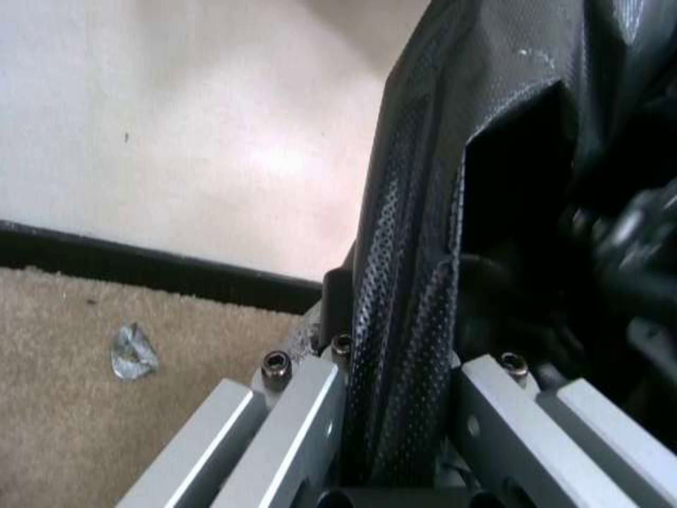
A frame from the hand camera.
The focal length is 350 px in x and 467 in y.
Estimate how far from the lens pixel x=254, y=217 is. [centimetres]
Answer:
44.0 centimetres
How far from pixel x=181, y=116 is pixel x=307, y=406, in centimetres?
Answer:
35.2 centimetres
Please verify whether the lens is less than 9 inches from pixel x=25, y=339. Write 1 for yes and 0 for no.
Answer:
0
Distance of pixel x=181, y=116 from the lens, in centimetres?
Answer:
36.4 centimetres
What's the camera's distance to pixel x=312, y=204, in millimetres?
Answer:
441 millimetres
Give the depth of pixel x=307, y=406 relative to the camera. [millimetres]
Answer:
82 millimetres
